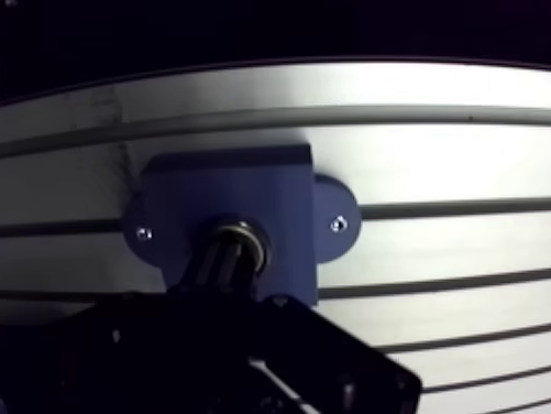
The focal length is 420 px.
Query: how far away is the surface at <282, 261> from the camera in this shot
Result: 189 mm from the camera.
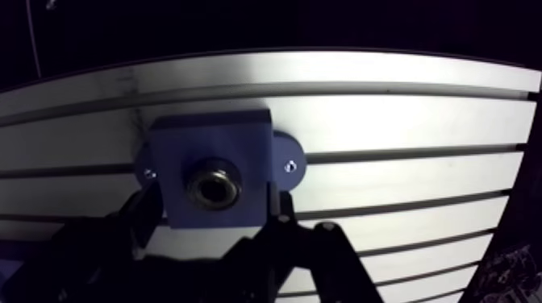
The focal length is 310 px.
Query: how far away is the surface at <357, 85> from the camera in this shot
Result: 195 mm from the camera.
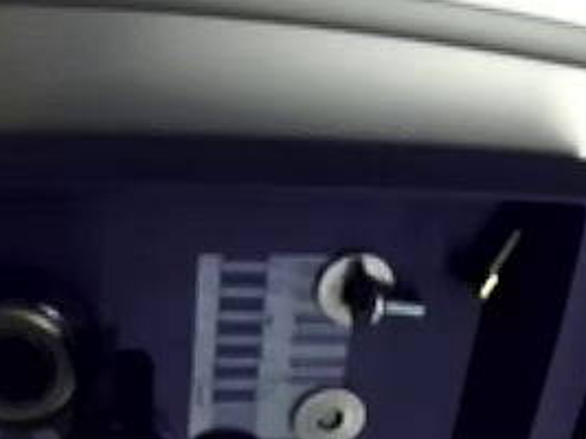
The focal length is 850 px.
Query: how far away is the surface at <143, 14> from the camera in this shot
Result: 165 mm from the camera.
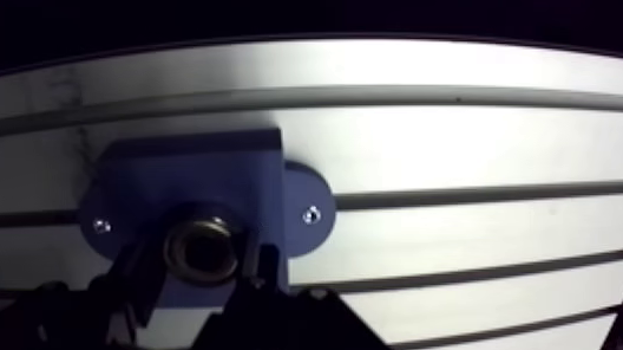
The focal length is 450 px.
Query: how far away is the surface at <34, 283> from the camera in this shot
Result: 212 mm from the camera.
